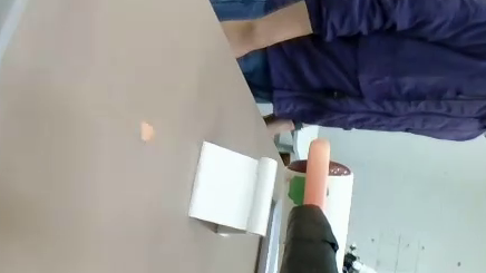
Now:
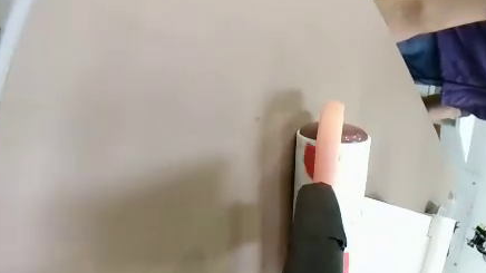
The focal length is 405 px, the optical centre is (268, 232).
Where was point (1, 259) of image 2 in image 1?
[21, 43]
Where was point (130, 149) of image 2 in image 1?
[79, 26]
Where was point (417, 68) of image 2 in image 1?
[254, 83]
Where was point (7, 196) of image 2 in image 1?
[32, 18]
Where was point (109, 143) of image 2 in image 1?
[72, 18]
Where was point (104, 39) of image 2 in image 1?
out of view
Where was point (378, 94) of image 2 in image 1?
[212, 69]
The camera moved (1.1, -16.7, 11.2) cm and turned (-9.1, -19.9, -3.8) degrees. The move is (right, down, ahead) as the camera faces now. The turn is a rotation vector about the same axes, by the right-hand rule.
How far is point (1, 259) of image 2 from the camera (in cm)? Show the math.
In image 1: (21, 43)
Lens distortion: too large to triangulate
Depth ~ 10.6 cm
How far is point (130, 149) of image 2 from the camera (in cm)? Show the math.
In image 1: (79, 26)
Lens distortion: too large to triangulate
Depth ~ 14.0 cm
